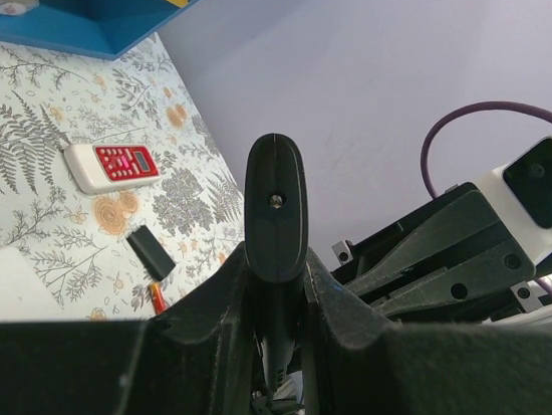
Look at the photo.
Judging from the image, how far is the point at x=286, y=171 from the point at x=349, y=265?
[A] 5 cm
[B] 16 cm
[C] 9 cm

B

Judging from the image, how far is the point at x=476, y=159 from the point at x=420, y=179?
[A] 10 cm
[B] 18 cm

A

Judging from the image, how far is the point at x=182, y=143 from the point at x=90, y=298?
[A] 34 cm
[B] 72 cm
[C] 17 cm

A

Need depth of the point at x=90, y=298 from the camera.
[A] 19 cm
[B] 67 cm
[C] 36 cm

C

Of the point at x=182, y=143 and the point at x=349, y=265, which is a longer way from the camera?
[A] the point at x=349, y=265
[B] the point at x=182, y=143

B

